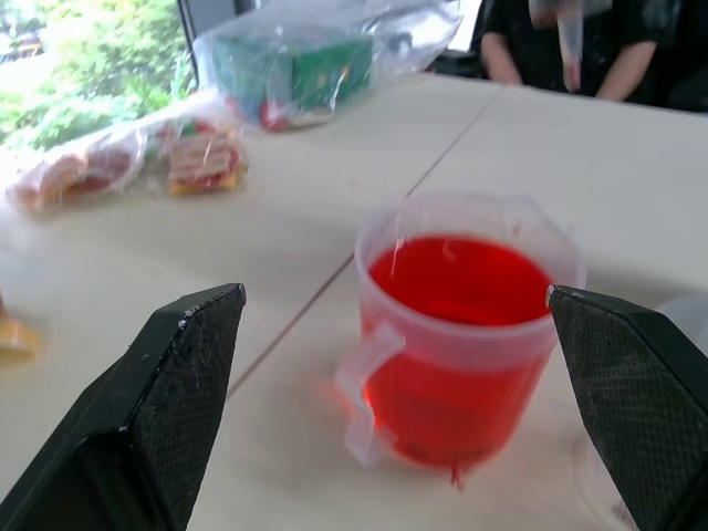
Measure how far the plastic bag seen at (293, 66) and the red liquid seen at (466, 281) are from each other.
37.8 centimeters

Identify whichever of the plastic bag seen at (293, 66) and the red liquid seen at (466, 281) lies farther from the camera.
the plastic bag

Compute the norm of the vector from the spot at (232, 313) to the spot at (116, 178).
36.7 centimeters

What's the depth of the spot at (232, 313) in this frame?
9.6 centimeters

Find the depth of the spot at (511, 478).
20.1 centimeters

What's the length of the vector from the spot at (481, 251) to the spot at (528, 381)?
6.0 centimeters

